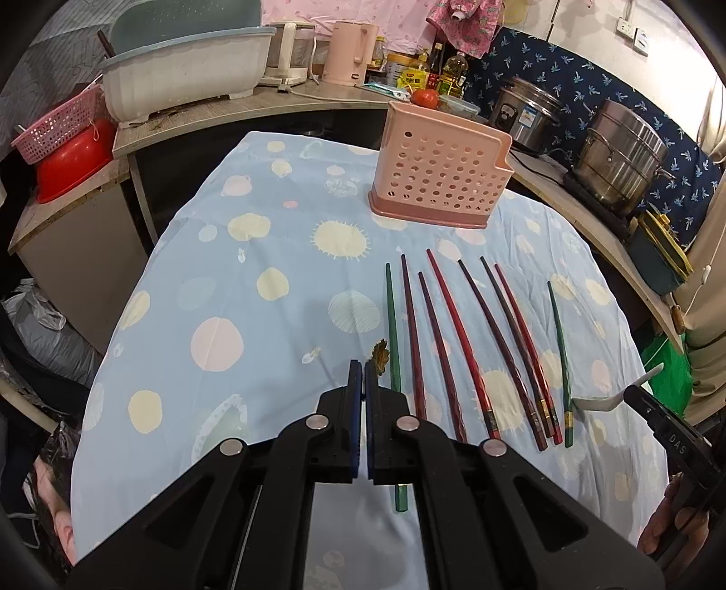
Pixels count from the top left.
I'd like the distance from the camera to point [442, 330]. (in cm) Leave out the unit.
26.4
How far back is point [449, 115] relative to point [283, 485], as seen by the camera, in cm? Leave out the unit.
25.8
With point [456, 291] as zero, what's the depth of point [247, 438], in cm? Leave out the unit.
-13.6
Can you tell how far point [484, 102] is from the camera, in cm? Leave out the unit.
105.0
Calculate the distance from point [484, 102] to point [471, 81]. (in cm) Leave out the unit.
13.7
